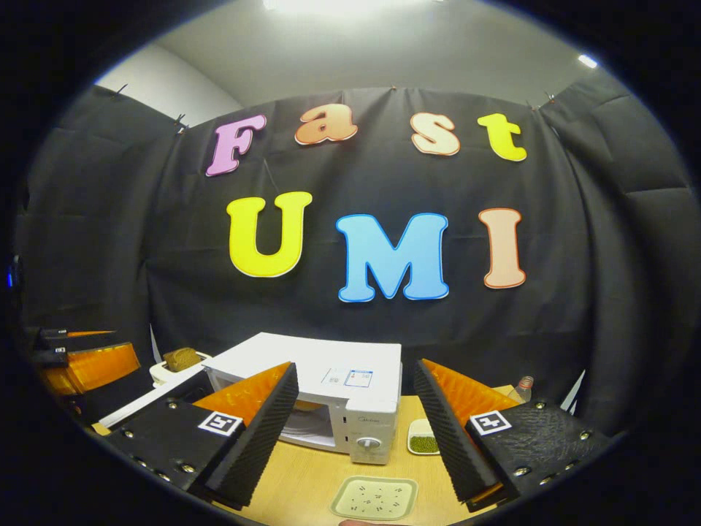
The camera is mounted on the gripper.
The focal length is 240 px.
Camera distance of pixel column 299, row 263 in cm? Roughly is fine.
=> 70 centimeters.
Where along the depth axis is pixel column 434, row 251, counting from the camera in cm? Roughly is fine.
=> 64 centimeters.
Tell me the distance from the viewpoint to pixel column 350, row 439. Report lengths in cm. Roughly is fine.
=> 29 centimeters.
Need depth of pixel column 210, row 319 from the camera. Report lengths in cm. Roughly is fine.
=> 75 centimeters.
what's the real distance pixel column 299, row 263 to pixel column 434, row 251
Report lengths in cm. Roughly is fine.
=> 40 centimeters.
